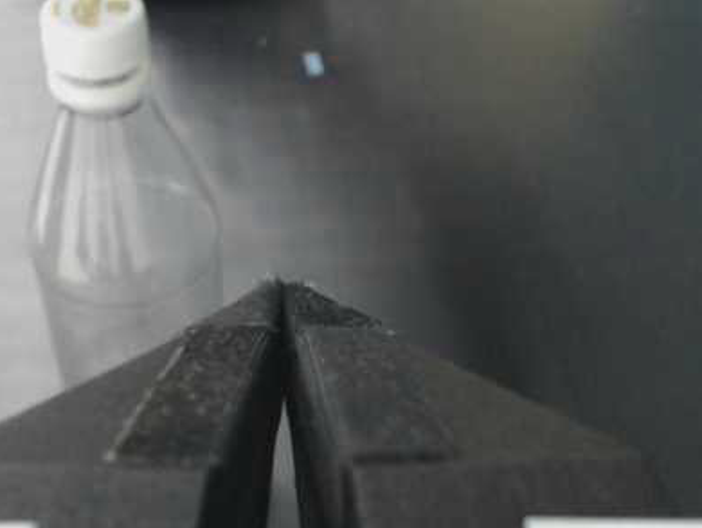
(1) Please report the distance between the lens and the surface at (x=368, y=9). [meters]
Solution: The surface at (x=368, y=9) sits about 0.693 m away.
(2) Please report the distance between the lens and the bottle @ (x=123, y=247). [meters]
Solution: The bottle @ (x=123, y=247) sits about 0.383 m away.
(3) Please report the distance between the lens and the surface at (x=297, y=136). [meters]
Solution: The surface at (x=297, y=136) sits about 0.607 m away.
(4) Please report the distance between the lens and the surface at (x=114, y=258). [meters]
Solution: The surface at (x=114, y=258) sits about 0.384 m away.
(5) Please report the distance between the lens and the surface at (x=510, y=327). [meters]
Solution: The surface at (x=510, y=327) sits about 0.507 m away.
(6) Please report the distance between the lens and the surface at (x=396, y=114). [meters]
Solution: The surface at (x=396, y=114) sits about 0.619 m away.
